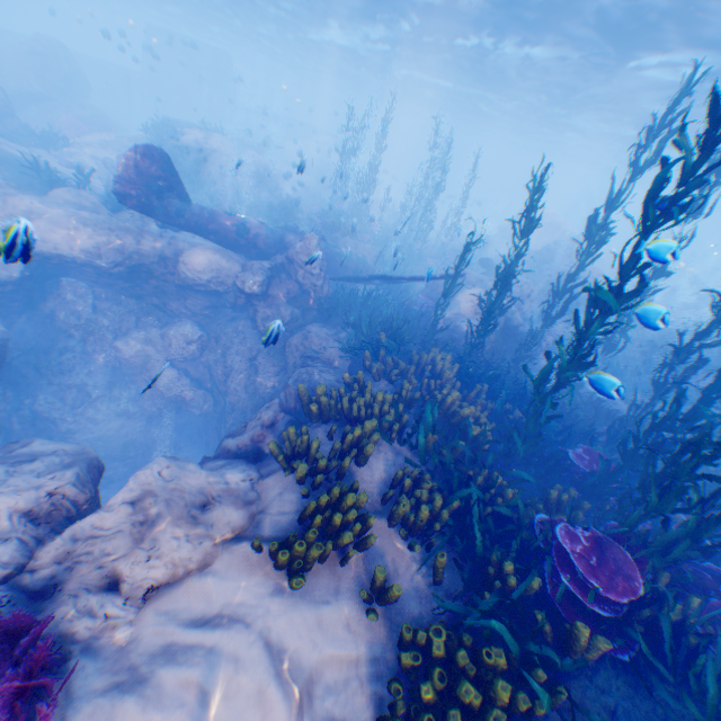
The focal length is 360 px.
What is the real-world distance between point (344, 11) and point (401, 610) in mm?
32649

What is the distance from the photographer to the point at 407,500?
17.7 feet

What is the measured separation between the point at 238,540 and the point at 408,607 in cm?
235

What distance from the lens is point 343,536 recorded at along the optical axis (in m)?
4.61

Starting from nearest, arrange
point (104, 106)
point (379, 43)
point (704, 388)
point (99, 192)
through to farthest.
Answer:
1. point (704, 388)
2. point (99, 192)
3. point (379, 43)
4. point (104, 106)

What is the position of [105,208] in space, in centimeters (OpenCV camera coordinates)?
(-1004, -596, 1419)

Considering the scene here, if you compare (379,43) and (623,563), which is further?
(379,43)

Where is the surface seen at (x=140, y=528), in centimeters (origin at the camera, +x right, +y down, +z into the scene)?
(-266, 203, 436)

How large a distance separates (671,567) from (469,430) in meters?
3.58

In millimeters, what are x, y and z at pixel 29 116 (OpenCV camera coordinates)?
(-26111, -19261, 28469)

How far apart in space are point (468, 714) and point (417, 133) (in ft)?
302

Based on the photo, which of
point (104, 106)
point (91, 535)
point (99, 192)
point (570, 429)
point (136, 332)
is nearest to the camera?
point (91, 535)

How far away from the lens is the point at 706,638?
4121 millimetres

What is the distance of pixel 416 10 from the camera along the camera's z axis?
20250mm

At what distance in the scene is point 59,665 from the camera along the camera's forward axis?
3430mm

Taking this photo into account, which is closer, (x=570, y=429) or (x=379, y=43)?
(x=570, y=429)

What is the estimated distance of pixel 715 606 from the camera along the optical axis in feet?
15.7

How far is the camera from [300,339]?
10969 millimetres

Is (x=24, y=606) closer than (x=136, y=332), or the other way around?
(x=24, y=606)

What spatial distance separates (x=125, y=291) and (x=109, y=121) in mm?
25693

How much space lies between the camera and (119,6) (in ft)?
154

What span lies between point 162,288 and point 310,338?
20.6 ft

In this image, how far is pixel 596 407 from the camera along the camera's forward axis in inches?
405
